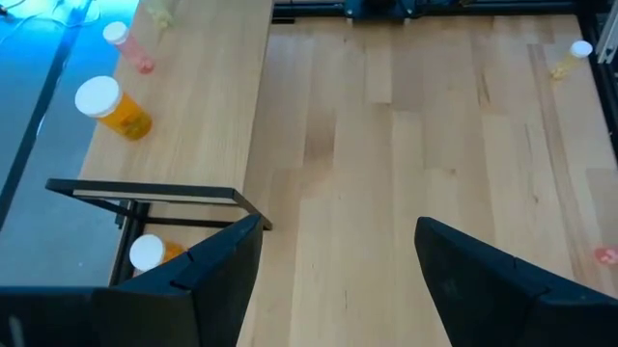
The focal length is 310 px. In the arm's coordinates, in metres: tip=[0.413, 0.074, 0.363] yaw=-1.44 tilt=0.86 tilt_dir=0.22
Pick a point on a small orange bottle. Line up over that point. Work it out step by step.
Small orange bottle: pixel (106, 104)
Going straight down, the gripper lands at: (350, 319)
Error right in the picture: about -0.234 m
Error up in the picture: about 0.185 m
Picture right, in the arm's axes = (cos(yaw), sin(yaw)) = (cos(-1.44), sin(-1.44)) = (0.130, -0.991)
Picture up, in the arm's axes = (-sin(yaw), cos(yaw)) = (0.991, 0.130)
Move = error right * picture right + error up * picture up = -0.234 * (0.130, -0.991) + 0.185 * (0.991, 0.130) = (0.153, 0.256) m
Target = tip + move = (0.413, 0.074) + (0.153, 0.256) = (0.566, 0.330) m
Distance to move = sqrt(0.153^2 + 0.256^2) = 0.298 m
Lined up already (within 0.02 m)? 0.298 >= 0.02, so no
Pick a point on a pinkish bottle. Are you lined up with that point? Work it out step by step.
Pinkish bottle: pixel (117, 34)
Going straight down, the gripper lands at: (350, 319)
Error right in the picture: about -0.243 m
Error up in the picture: about 0.279 m
Picture right, in the arm's axes = (cos(yaw), sin(yaw)) = (cos(-1.44), sin(-1.44)) = (0.130, -0.991)
Picture up, in the arm's axes = (-sin(yaw), cos(yaw)) = (0.991, 0.130)
Move = error right * picture right + error up * picture up = -0.243 * (0.130, -0.991) + 0.279 * (0.991, 0.130) = (0.245, 0.277) m
Target = tip + move = (0.413, 0.074) + (0.245, 0.277) = (0.658, 0.351) m
Distance to move = sqrt(0.245^2 + 0.277^2) = 0.370 m
Lined up (within 0.02 m)? 0.370 >= 0.02, so no
